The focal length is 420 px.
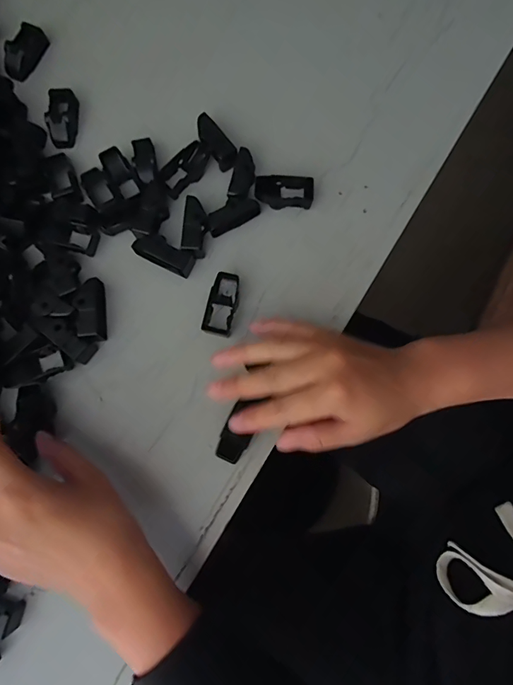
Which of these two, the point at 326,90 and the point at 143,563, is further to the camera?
the point at 326,90

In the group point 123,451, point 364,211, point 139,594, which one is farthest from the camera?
point 364,211

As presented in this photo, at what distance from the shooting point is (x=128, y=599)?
0.25m

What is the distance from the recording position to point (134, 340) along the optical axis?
34.9 centimetres

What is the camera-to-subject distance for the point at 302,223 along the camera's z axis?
1.203 ft

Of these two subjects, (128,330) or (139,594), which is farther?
(128,330)

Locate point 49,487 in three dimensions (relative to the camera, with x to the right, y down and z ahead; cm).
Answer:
(-12.4, 8.7, 25.3)

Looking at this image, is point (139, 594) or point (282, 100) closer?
point (139, 594)

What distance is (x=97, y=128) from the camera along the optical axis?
1.281 feet

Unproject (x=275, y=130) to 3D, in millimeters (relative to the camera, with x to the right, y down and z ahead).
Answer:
(18, -194, 386)

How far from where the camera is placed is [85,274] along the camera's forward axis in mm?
361

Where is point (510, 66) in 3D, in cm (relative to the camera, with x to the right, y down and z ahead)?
(62.0, -67.2, 102.7)

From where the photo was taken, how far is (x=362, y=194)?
0.37m

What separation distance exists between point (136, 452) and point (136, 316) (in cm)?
11.1

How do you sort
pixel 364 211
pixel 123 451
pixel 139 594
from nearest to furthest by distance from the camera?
pixel 139 594, pixel 123 451, pixel 364 211

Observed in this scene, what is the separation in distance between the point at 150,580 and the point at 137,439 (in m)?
0.10

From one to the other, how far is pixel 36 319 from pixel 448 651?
444 mm

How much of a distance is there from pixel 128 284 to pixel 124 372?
0.08 metres

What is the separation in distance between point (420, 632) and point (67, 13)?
0.67 metres

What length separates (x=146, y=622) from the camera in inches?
9.68

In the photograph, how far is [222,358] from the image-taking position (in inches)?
11.72

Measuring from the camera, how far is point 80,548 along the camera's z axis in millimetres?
243

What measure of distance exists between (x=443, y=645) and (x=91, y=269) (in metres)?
0.45
